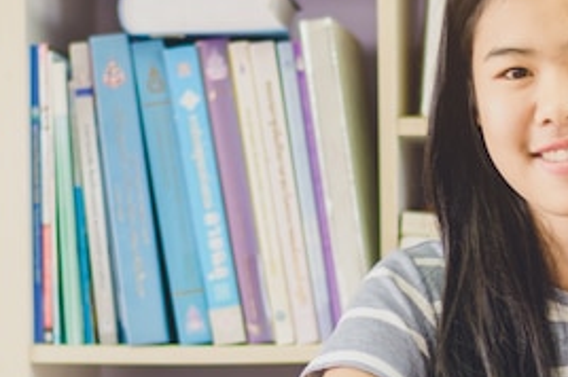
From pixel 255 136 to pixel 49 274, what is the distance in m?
0.29

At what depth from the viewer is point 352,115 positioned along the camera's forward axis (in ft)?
6.10

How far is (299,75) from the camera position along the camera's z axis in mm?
1841

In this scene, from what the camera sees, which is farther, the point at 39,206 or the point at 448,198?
the point at 39,206

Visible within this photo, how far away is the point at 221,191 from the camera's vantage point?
184 cm

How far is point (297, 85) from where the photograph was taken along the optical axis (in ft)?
6.04

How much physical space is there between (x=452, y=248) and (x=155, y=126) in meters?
0.46

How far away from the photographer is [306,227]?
1.83 metres

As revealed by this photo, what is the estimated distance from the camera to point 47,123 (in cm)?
188

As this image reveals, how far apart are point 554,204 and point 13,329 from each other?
71cm

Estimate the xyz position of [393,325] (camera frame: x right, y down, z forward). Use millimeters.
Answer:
(101, 126, 1447)

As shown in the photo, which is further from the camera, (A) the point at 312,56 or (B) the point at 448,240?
(A) the point at 312,56

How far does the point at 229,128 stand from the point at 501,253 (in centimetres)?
44

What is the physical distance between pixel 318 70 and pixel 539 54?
423mm

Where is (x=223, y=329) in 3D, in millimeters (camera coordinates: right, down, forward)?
(-70, 164, 1828)

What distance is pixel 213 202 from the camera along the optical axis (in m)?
1.84

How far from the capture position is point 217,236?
1840 millimetres

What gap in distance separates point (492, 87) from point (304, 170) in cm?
40

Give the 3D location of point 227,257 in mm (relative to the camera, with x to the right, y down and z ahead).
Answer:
(-65, 80, 1837)

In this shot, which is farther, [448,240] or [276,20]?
[276,20]

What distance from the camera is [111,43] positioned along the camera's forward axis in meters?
1.87
